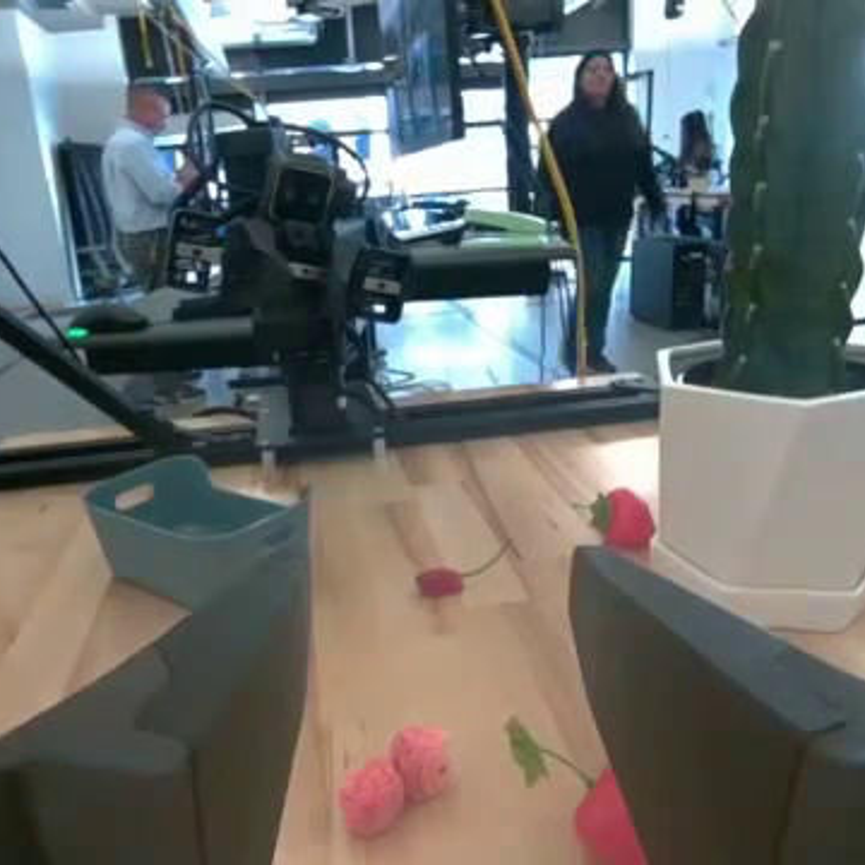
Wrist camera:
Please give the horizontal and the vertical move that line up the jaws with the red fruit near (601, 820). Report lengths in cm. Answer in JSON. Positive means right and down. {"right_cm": 7.2, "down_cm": 17.9}
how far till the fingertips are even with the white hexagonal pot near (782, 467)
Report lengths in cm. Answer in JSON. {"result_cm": 26.8}
